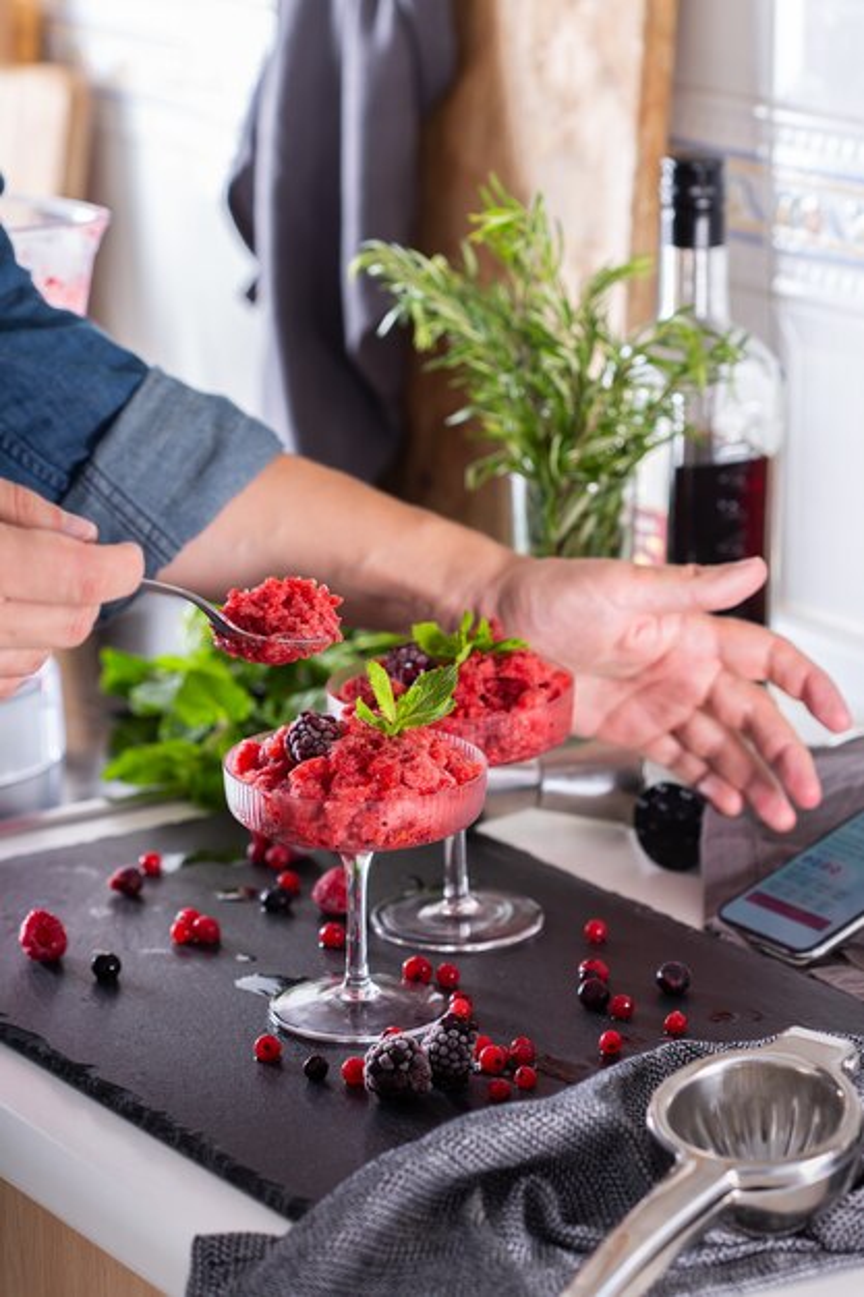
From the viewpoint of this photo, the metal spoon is 1.40 m away.
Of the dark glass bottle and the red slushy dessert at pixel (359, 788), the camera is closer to the red slushy dessert.
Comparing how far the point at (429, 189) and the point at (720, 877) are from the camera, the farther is the point at (429, 189).
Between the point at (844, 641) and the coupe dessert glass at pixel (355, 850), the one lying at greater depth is the point at (844, 641).
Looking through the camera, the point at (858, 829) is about 1.54 m away.
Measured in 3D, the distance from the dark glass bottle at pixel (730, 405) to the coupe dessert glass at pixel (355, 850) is 0.46 m.
